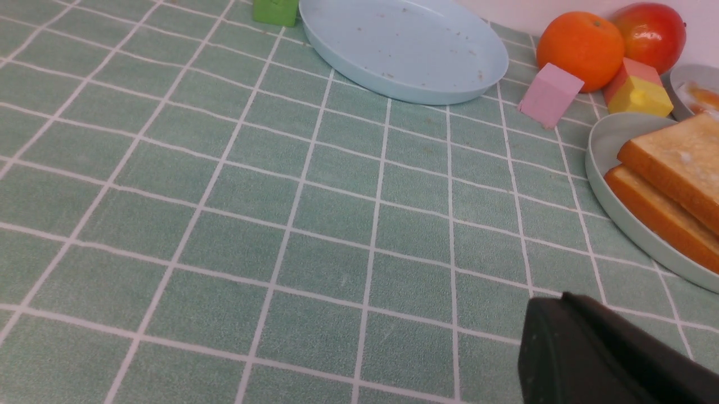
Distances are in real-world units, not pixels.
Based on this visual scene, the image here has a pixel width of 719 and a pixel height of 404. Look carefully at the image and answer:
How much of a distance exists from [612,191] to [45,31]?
41.6cm

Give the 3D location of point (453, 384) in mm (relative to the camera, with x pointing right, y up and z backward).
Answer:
(44, -86, -247)

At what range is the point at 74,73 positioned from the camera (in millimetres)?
328

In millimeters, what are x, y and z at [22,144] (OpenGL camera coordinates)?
(-186, 35, -278)

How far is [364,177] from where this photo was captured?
334 mm

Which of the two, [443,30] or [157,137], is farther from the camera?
[443,30]

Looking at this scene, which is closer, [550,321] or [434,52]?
[550,321]

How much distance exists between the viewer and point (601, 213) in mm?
371

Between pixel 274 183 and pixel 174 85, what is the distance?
10.9 cm

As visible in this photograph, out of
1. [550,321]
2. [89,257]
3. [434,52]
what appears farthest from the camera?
[434,52]

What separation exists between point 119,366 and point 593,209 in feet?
1.050

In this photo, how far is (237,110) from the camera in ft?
1.139

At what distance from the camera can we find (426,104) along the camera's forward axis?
0.400 m

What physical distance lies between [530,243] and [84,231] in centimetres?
25.9

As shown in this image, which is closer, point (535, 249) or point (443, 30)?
point (535, 249)

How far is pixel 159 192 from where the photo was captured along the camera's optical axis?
281 mm

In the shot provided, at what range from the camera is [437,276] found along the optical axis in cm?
29.2

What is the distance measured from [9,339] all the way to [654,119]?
0.473 m

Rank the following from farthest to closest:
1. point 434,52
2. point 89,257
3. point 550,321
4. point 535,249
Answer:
point 434,52 → point 535,249 → point 89,257 → point 550,321

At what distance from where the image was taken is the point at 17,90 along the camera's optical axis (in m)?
0.305

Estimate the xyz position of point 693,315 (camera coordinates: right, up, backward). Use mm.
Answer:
(208, -67, -321)

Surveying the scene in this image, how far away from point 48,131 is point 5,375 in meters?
0.147

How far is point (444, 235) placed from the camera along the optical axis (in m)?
0.316
